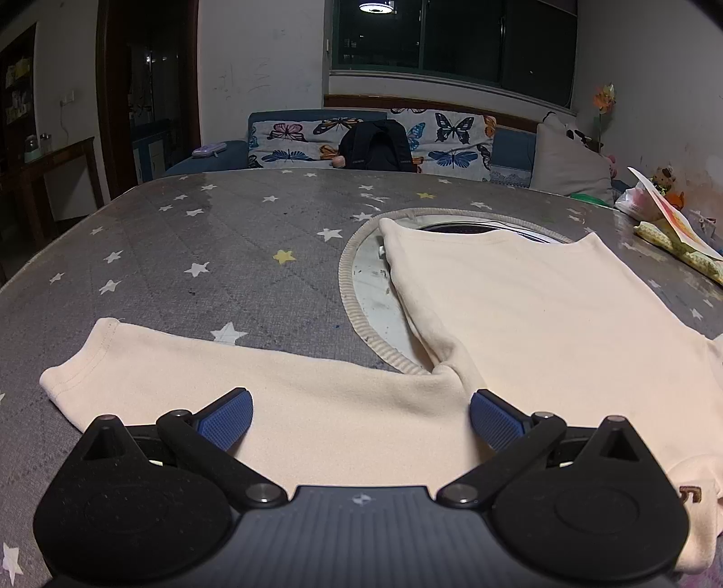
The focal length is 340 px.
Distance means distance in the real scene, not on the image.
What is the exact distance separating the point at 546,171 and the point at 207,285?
6.314 feet

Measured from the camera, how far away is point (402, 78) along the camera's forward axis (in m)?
1.944

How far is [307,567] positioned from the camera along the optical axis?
1.60 inches

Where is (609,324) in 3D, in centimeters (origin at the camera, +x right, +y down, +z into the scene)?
(20.4, 1.0, 22.3)

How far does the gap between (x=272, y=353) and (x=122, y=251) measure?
9.98 inches

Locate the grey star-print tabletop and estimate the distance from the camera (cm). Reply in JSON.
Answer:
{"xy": [204, 244], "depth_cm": 29.7}

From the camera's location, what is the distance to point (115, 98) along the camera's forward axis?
1495 mm

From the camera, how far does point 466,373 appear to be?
166 millimetres

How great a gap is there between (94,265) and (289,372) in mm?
277

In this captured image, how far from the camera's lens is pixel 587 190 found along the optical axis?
1.537m

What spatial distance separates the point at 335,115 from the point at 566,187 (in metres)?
1.345

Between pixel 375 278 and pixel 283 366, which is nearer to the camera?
pixel 283 366

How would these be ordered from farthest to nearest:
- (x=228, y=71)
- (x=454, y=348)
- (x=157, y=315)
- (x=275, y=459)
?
1. (x=228, y=71)
2. (x=157, y=315)
3. (x=454, y=348)
4. (x=275, y=459)

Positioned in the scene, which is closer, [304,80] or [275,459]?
[275,459]

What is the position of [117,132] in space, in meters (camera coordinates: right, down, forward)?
(-1.759, -1.291, 1.652)

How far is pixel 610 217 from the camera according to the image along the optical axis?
49.0cm

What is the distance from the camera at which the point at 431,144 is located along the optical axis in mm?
1552

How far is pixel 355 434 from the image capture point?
14.1 cm
